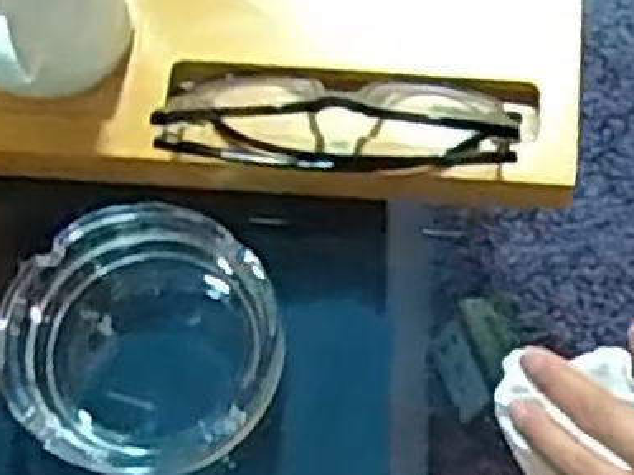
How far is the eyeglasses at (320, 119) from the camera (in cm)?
46.6
